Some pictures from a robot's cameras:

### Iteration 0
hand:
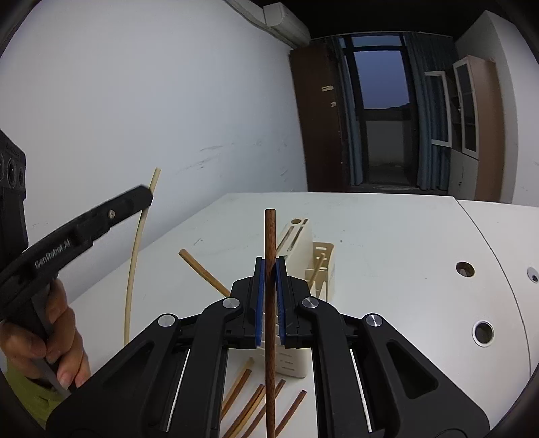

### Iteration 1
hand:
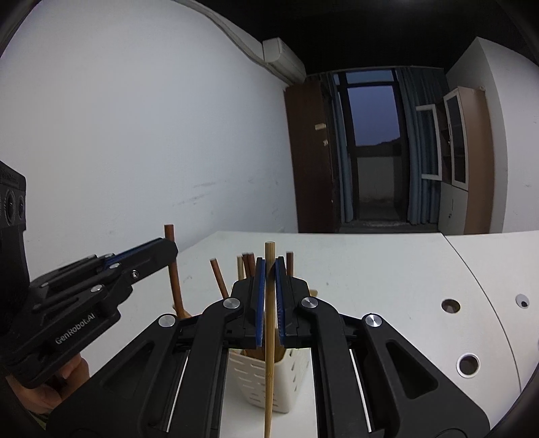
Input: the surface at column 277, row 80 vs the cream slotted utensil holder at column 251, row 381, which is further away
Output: the surface at column 277, row 80
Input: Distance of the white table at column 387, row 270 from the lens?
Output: 53.1 cm
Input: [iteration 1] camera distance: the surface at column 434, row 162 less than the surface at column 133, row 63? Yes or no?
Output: no
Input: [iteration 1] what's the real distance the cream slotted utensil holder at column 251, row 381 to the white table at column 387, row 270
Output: 51.5 cm
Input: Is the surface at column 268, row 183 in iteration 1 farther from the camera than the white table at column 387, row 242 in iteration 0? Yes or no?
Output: yes
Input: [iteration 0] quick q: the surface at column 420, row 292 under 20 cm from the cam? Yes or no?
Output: no
